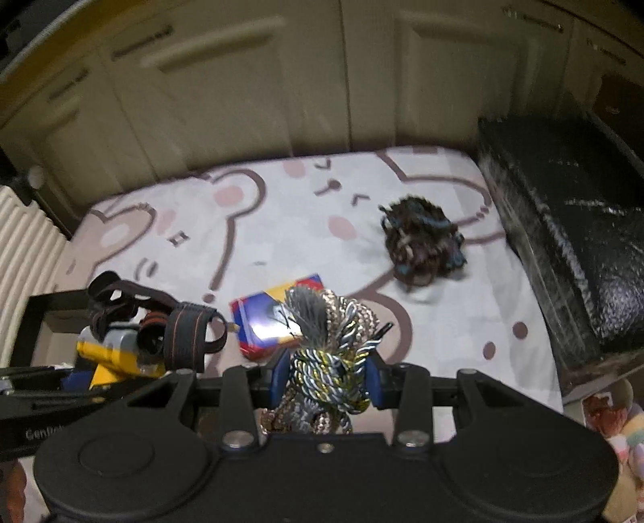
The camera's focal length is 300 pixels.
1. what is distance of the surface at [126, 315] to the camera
16.0 cm from the camera.
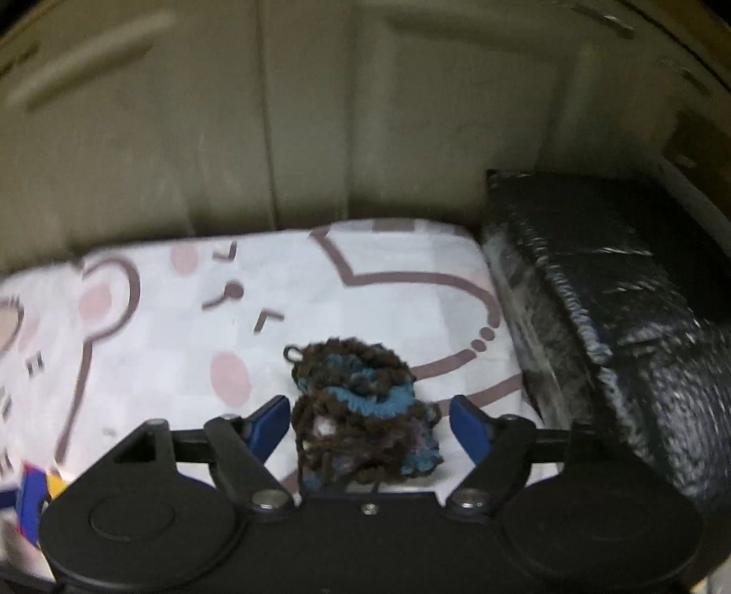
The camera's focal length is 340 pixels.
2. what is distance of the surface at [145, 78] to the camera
17.8 cm from the camera.
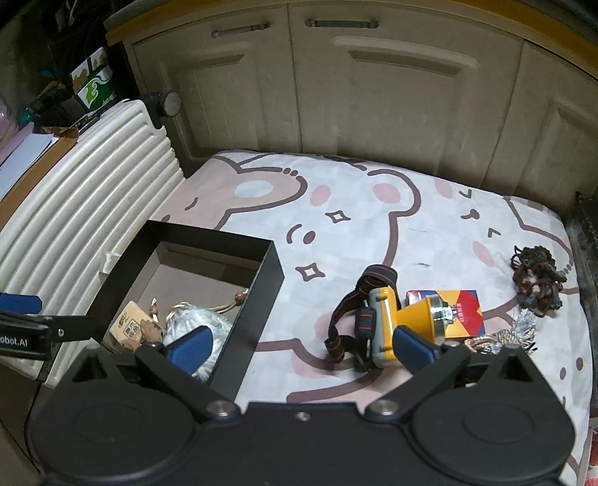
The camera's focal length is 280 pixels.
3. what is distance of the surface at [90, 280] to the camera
34.4 cm from the camera.
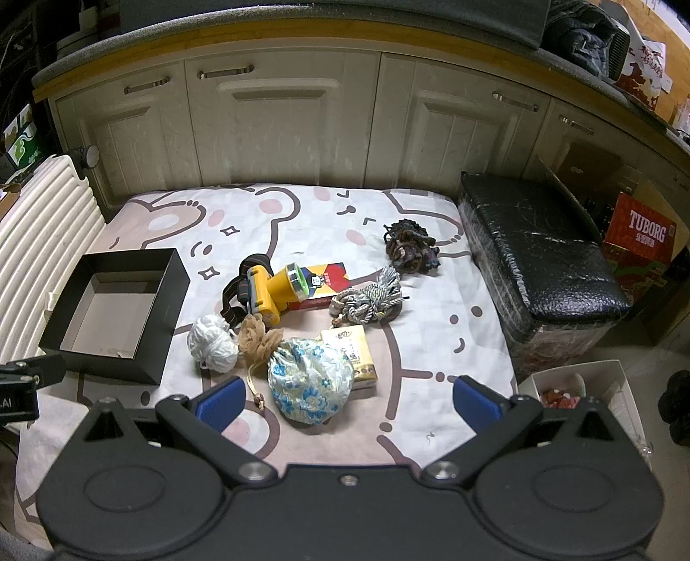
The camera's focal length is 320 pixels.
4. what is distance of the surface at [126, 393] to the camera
32.9 cm from the camera.
